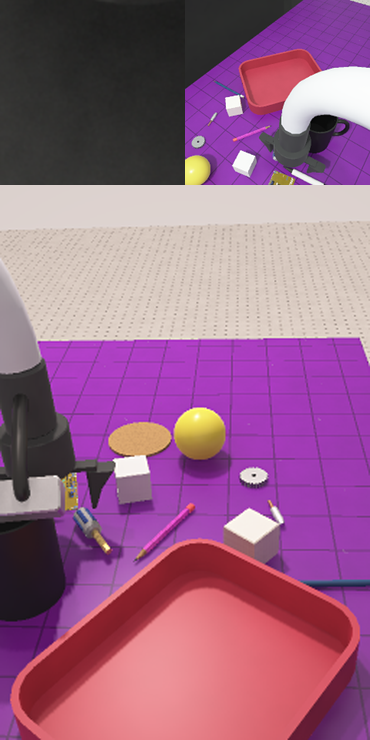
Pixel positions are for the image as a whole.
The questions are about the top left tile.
Seen from the camera, the mug seen at <17, 82> lies at a depth of 6.3 centimeters.
The direct distance between the point at <127, 146> and the mug seen at <17, 82> works out to 2.3 centimeters.
Of the pair the point at <129, 13> and the point at <126, 95>, the one farther out is the point at <129, 13>.
The camera is separated from the point at <127, 146> by 7.4 centimeters.
The actual distance between the point at <129, 13> and the point at <126, 95> is close to 4.0 centimeters.
